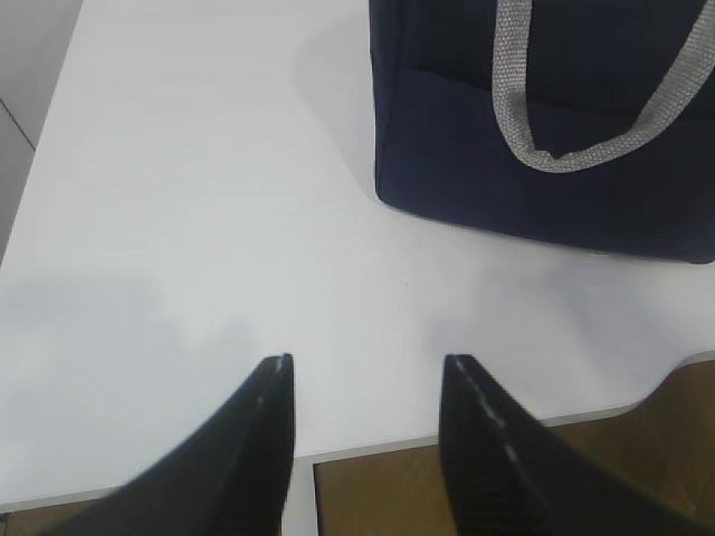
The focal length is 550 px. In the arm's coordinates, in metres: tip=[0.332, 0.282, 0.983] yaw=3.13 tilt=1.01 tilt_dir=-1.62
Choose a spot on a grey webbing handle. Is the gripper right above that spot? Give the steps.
Grey webbing handle: at (579, 160)
Spot straight below the gripper: (344, 519)
Offset right in the image ≈ 0.089 m
Offset up in the image ≈ 0.122 m
Image right, in the arm's axes = (cos(yaw), sin(yaw)) = (cos(3.13), sin(3.13)) = (-1.000, 0.012)
Image up, in the arm's axes = (-sin(yaw), cos(yaw)) = (-0.012, -1.000)
Move = offset right × image right + offset up × image up = 0.089 × (-1.000, 0.012) + 0.122 × (-0.012, -1.000) = (-0.090, -0.121) m
Goal = tip + move = (0.332, 0.282) + (-0.090, -0.121) = (0.242, 0.161) m
Length of the move = √((-0.090)² + (-0.121)²) = 0.151 m
Lined up (within 0.02 m)? 0.151 ≥ 0.02, so no
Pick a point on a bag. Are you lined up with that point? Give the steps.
Bag: at (559, 124)
Spot straight below the gripper: (344, 519)
Offset right in the image ≈ 0.079 m
Offset up in the image ≈ 0.134 m
Image right, in the arm's axes = (cos(yaw), sin(yaw)) = (cos(3.13), sin(3.13)) = (-1.000, 0.012)
Image up, in the arm's axes = (-sin(yaw), cos(yaw)) = (-0.012, -1.000)
Move = offset right × image right + offset up × image up = 0.079 × (-1.000, 0.012) + 0.134 × (-0.012, -1.000) = (-0.081, -0.133) m
Goal = tip + move = (0.332, 0.282) + (-0.081, -0.133) = (0.251, 0.149) m
Length of the move = √((-0.081)² + (-0.133)²) = 0.156 m
Lined up (within 0.02 m)? 0.156 ≥ 0.02, so no
